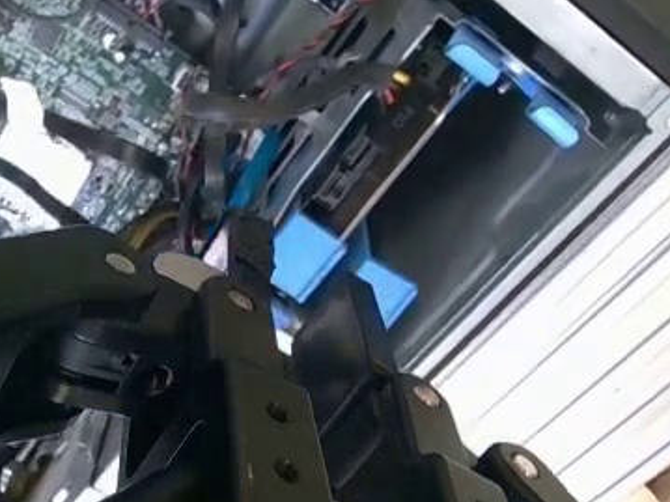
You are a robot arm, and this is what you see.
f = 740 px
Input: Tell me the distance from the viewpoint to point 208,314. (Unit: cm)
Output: 10.7cm.
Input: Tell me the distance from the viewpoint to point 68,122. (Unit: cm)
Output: 24.3cm.
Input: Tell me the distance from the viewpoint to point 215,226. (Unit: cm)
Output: 29.2cm.
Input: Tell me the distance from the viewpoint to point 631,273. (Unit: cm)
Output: 44.6cm.
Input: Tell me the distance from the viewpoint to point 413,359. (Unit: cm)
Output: 26.0cm.
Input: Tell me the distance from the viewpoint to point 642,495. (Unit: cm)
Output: 62.7cm.
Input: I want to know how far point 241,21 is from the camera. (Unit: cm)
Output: 35.0cm.
